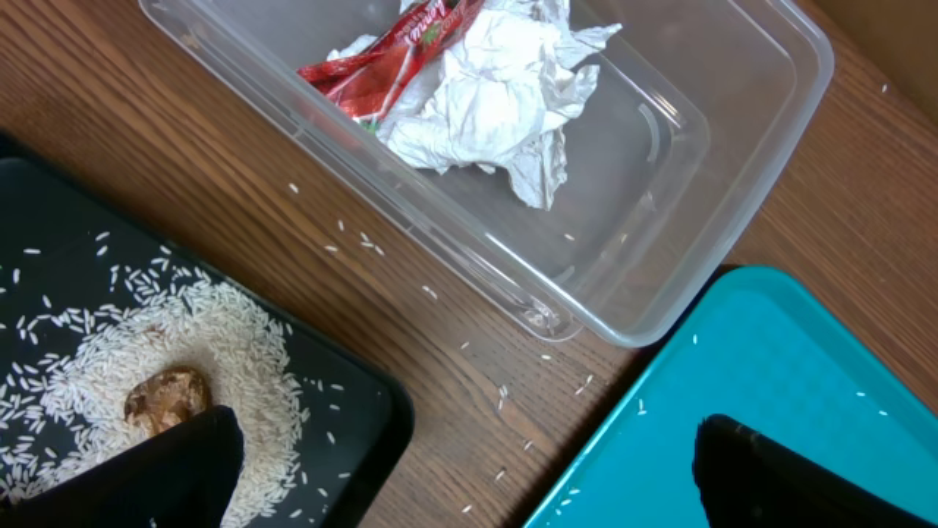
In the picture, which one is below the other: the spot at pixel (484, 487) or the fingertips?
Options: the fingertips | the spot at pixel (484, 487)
the spot at pixel (484, 487)

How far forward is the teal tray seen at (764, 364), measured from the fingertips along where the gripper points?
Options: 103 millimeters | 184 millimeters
184 millimeters

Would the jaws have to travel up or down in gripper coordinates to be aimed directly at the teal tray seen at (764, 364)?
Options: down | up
down

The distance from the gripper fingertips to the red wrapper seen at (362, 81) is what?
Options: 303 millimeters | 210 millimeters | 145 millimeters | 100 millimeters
210 millimeters

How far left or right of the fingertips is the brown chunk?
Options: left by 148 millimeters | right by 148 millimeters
left by 148 millimeters

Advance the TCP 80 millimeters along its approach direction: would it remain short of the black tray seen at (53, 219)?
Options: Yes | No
Yes

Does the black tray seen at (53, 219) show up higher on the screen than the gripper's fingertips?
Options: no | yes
yes

